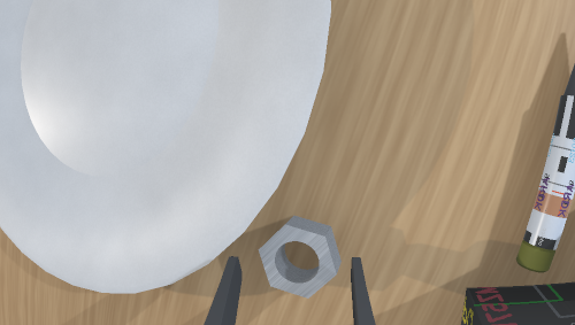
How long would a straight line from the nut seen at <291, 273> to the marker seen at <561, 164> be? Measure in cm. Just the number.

10.6

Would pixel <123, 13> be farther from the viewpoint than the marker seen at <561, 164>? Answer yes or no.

yes

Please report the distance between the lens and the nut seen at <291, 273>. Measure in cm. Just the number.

14.4

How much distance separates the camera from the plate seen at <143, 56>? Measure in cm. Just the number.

15.5

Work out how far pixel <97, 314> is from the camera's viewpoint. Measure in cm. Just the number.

18.6

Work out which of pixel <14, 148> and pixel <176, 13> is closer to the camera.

pixel <176, 13>

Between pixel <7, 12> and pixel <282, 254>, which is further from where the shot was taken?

pixel <7, 12>

